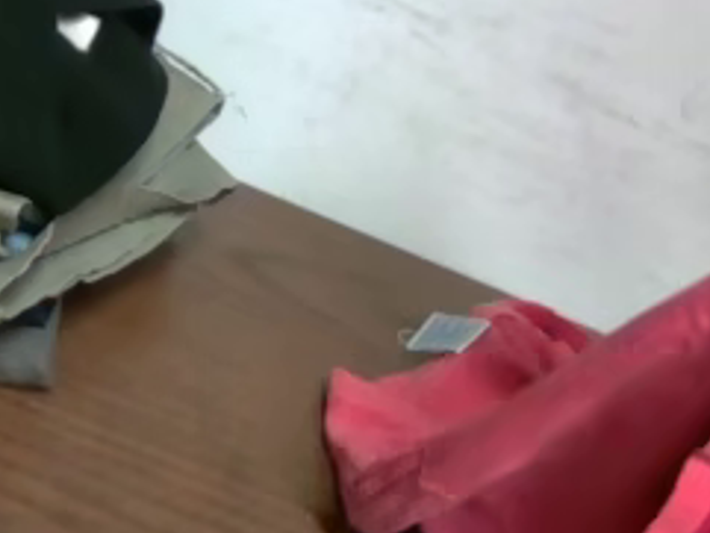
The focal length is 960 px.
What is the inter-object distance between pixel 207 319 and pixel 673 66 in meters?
0.330

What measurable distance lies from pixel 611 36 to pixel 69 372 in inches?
15.09

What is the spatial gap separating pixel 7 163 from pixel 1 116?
0.059 ft

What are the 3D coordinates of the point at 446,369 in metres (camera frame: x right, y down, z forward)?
(0.044, 0.052, 0.481)

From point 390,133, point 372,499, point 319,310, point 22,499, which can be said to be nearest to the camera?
point 22,499

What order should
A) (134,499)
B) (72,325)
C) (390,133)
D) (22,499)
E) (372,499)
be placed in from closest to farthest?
1. (22,499)
2. (134,499)
3. (372,499)
4. (72,325)
5. (390,133)

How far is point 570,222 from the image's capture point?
2.120ft

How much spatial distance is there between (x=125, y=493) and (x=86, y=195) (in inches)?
4.59

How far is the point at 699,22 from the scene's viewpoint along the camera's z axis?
1.941 ft

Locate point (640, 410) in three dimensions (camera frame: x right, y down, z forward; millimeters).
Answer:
(81, 42, 282)

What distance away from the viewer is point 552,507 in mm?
309

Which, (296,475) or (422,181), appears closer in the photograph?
(296,475)

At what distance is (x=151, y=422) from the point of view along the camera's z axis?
1.249 ft

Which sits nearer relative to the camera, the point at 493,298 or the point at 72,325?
the point at 72,325

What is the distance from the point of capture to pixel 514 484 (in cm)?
31.6

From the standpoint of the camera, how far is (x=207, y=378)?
422mm

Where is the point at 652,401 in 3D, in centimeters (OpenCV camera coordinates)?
(8.4, 3.9, 27.9)

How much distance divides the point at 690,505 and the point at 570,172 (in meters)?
0.404

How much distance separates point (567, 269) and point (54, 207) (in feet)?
1.328

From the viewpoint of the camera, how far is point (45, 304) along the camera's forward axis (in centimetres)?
36.5

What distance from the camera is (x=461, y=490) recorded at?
0.329 metres

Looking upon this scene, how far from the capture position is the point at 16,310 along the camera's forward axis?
0.334 metres

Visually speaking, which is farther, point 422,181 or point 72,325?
point 422,181
